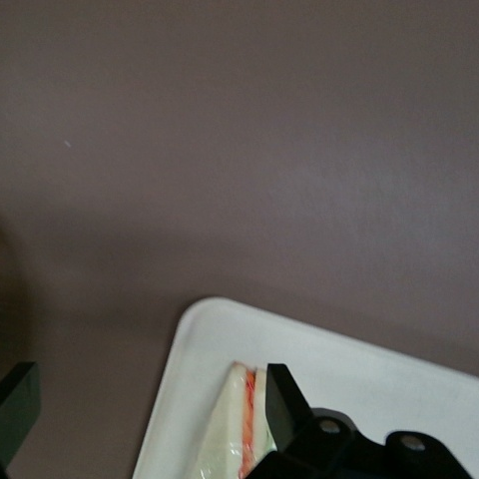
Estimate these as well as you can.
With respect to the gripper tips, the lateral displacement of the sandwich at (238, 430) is 2.3 inches right.
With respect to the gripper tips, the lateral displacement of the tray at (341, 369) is 5.6 inches right.
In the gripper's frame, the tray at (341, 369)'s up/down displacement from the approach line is 3.0 inches down.
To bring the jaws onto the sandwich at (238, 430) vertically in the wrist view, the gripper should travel 5.3 inches down.
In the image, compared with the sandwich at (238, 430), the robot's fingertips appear higher.
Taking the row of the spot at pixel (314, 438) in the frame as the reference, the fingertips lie above it.
